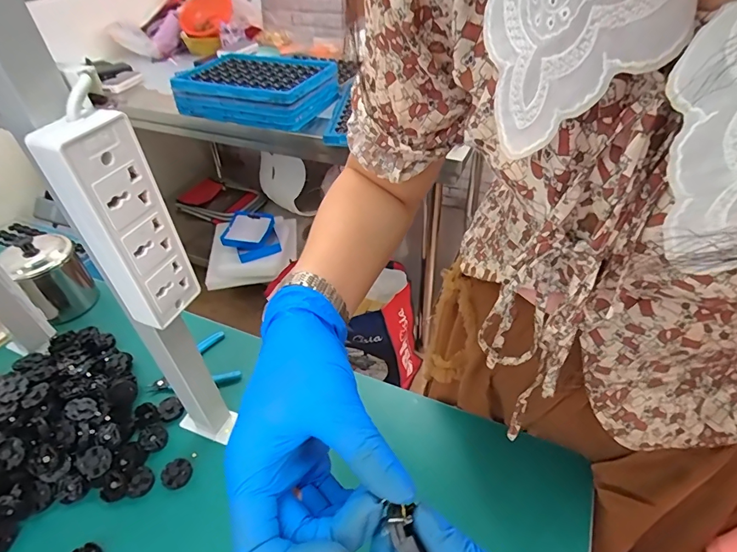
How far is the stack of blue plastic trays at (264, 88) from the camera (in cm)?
119.6
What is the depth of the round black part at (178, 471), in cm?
48.8
